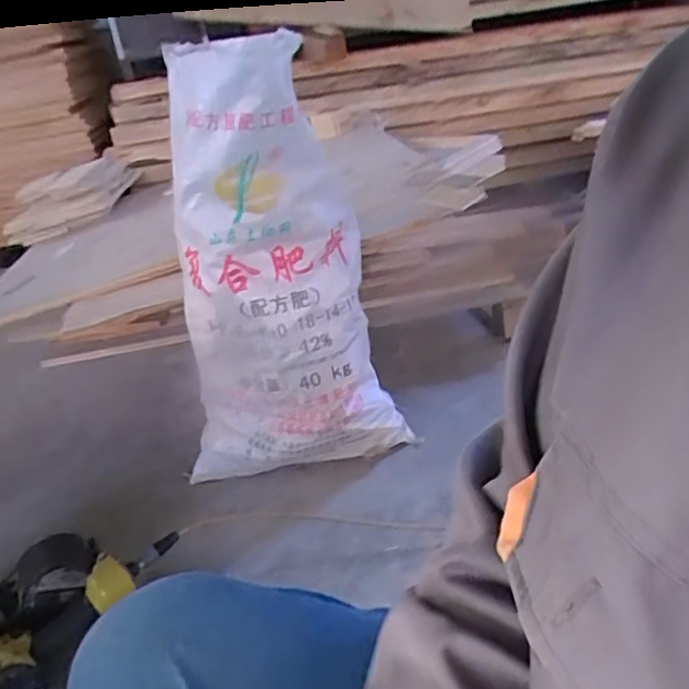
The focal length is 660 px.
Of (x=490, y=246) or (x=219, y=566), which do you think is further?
(x=490, y=246)

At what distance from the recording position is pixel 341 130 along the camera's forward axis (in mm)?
2501

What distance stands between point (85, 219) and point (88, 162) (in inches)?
16.06

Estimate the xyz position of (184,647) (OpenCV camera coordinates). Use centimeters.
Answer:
(-10.3, 19.6, 42.4)

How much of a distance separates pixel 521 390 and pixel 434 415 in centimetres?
118.7

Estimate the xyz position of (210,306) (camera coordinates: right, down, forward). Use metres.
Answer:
(-0.243, -0.068, 1.192)

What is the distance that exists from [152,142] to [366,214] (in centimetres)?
143.3

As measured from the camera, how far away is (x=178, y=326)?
1556mm

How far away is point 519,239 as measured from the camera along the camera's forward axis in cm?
184.3

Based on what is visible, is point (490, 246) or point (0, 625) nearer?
point (0, 625)

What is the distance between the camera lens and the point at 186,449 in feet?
5.51

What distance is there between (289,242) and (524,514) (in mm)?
943

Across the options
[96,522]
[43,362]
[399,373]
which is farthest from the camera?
[399,373]

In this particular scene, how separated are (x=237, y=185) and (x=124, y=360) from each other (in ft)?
2.70

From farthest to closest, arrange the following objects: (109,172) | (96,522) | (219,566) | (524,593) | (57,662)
(109,172) > (96,522) > (219,566) > (57,662) > (524,593)

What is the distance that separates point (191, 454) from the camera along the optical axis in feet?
5.50

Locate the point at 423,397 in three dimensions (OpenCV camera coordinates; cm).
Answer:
(19.1, 12.8, 158.3)

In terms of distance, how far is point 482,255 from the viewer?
175.9 cm

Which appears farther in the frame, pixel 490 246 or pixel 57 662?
pixel 490 246

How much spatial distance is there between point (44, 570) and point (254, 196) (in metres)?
0.70

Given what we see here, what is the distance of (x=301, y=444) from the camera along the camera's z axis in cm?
130.7

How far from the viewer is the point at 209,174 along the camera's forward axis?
3.535 ft

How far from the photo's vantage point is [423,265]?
5.360 feet
